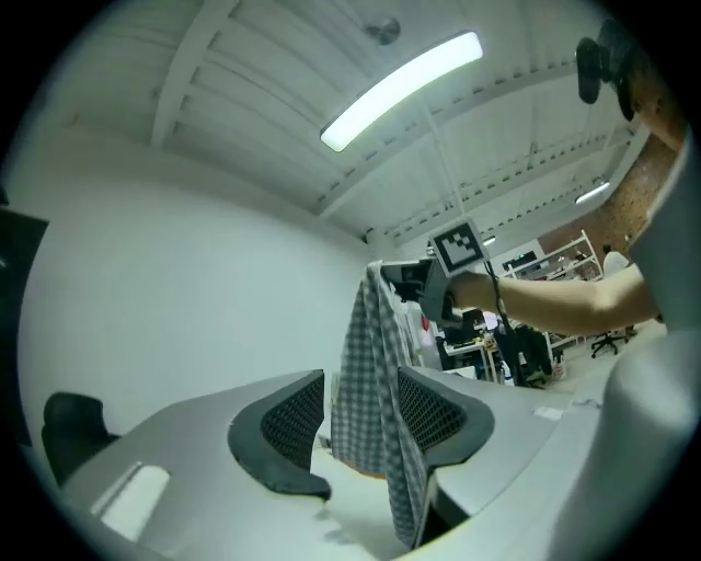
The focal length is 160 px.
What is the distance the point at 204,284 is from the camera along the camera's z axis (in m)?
0.75

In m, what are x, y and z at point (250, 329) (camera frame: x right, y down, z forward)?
(-0.608, 0.282, 0.871)

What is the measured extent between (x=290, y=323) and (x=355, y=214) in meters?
1.61

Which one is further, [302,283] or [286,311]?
[302,283]

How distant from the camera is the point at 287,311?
3.627 feet

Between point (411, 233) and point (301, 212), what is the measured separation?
1.79 meters

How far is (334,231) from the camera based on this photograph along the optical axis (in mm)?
1925

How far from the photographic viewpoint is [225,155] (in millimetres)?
1000

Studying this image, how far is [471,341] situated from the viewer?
261.8 centimetres

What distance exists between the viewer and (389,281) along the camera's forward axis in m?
0.26

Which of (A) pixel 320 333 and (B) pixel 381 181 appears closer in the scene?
(A) pixel 320 333

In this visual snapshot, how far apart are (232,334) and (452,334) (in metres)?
3.42

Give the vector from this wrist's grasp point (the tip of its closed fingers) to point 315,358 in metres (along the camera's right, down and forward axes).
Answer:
(-0.274, 0.507, 1.011)

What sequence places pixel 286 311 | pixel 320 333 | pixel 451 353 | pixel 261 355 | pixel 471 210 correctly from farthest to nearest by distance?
pixel 451 353 > pixel 471 210 > pixel 320 333 > pixel 286 311 > pixel 261 355

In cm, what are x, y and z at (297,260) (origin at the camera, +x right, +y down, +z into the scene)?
(-46.5, -18.3, 134.5)

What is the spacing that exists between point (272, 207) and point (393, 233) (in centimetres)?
193.3

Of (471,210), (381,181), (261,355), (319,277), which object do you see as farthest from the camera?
(471,210)

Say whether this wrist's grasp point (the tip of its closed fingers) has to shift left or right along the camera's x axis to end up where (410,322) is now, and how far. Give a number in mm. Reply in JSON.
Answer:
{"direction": "right", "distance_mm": 463}

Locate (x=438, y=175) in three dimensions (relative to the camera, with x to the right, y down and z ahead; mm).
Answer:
(1014, -1253, 1623)

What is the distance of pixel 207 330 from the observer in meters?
0.69

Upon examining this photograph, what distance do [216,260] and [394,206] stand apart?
203.9cm

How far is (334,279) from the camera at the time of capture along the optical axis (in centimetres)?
161.1

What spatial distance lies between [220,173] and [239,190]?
227mm

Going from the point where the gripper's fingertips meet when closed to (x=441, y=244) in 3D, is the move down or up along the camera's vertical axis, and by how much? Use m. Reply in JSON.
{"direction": "up", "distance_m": 0.096}

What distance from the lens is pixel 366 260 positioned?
7.359 ft

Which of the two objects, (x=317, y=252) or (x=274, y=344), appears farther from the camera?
(x=317, y=252)

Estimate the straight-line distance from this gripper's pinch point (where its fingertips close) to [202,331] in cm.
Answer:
98.7
